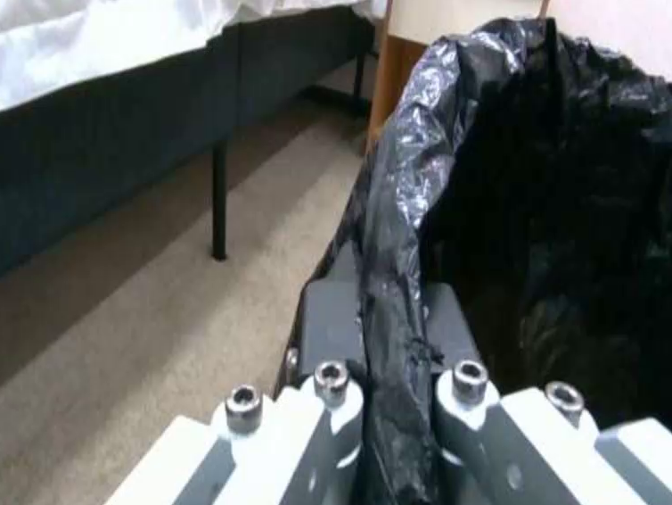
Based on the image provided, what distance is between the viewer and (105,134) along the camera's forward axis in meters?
0.445

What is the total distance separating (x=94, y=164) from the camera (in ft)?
1.445

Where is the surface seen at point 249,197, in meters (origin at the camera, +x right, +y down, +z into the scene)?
(-0.201, -0.095, 1.008)

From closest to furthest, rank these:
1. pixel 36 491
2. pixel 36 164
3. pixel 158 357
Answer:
pixel 36 164
pixel 36 491
pixel 158 357

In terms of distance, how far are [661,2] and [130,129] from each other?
4.944ft

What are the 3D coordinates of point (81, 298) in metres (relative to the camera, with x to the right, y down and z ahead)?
(-0.395, 0.053, 0.664)

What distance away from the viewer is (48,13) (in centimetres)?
31.3

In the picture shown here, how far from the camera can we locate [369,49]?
4.962ft

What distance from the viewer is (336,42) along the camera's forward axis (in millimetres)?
1140

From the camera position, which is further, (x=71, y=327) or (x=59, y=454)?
(x=71, y=327)

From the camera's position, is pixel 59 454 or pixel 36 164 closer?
pixel 36 164

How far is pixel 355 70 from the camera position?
162.1cm

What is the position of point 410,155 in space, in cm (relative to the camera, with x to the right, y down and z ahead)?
(2.2, -2.1, 12.7)

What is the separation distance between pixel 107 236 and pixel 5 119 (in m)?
0.488

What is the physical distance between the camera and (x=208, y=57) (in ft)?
1.957

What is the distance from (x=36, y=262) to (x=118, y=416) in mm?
323

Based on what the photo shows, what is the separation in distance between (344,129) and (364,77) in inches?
9.54

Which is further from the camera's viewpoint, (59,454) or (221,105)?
(221,105)

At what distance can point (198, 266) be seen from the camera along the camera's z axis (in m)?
0.781

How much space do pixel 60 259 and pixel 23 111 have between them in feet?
1.433

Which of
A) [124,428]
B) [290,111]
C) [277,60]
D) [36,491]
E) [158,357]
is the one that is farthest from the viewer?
[290,111]

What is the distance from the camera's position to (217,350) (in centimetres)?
63.8

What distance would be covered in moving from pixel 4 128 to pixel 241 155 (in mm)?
854
